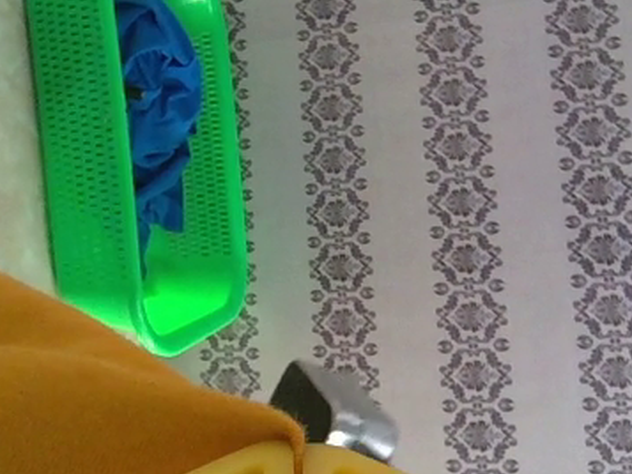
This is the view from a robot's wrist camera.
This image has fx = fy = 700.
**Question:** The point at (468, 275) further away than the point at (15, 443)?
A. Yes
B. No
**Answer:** A

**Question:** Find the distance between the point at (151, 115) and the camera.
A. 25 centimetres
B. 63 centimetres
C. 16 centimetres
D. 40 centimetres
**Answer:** B

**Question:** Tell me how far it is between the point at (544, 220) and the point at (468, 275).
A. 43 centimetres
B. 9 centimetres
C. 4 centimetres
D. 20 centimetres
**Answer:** B

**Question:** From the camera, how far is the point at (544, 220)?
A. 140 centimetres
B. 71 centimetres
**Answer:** B

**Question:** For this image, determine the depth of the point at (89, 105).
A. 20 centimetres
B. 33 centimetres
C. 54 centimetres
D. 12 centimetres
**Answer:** C

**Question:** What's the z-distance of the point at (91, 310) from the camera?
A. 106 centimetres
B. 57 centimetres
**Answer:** B

